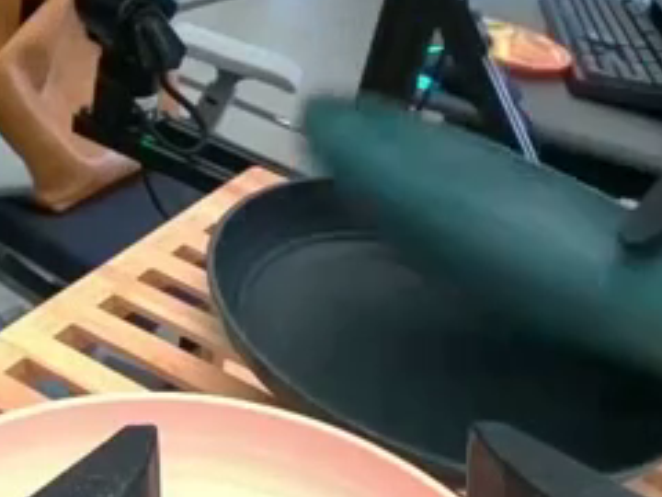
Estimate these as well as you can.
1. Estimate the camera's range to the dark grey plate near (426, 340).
355 millimeters from the camera.
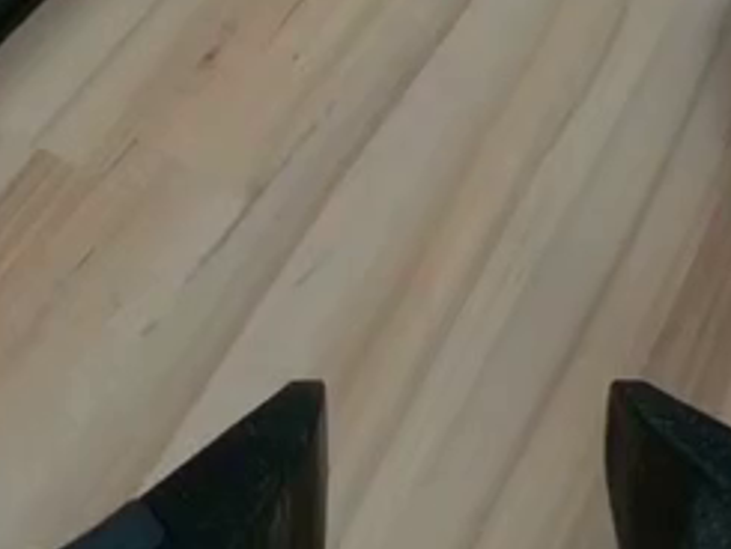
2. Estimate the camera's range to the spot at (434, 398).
292 millimeters from the camera.
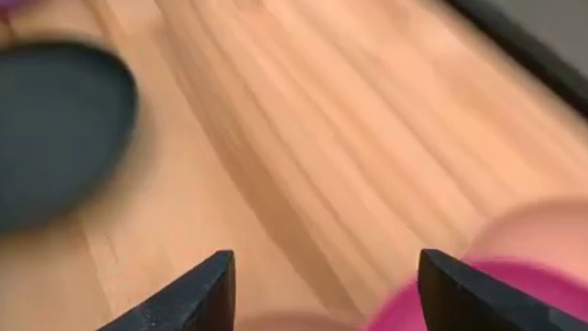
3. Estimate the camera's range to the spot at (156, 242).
302 millimeters from the camera.
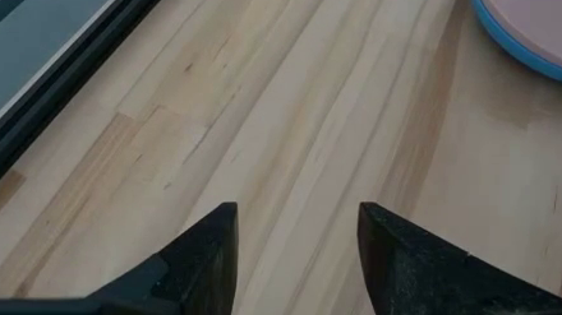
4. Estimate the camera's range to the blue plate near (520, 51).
349 millimeters from the camera.
